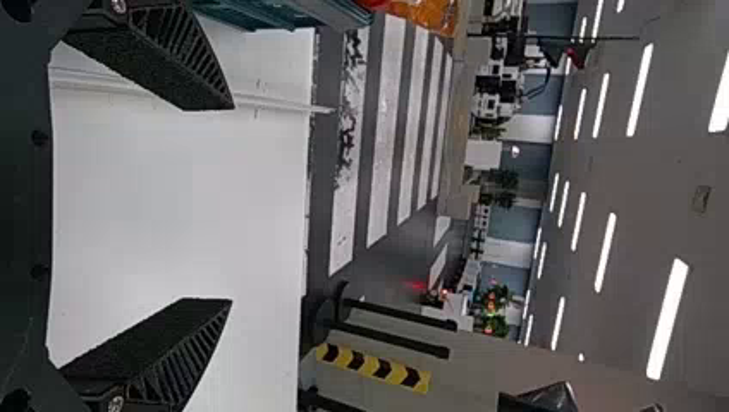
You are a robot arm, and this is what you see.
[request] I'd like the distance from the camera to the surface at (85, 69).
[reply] 28 centimetres or so.
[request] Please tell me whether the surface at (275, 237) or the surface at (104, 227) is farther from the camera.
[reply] The surface at (275, 237) is more distant.
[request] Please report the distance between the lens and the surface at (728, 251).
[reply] Close to 275 centimetres.
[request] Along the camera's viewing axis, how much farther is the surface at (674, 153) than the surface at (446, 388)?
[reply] Just about 156 centimetres.
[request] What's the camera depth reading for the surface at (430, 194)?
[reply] That's 585 centimetres.
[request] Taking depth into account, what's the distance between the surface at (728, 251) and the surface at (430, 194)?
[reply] I get 356 centimetres.
